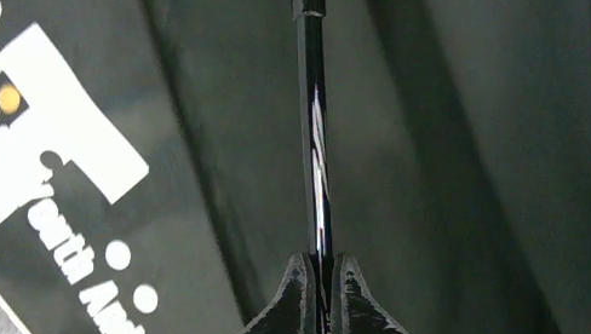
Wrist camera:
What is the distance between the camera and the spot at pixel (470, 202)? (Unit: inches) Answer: 8.9
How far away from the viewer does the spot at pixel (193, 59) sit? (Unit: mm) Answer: 238
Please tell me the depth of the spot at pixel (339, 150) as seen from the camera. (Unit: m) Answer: 0.234
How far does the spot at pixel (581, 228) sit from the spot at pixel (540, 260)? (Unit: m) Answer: 0.023
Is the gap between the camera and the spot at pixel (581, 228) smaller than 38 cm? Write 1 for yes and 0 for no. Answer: 1
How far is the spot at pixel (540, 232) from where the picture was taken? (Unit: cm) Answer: 22.3
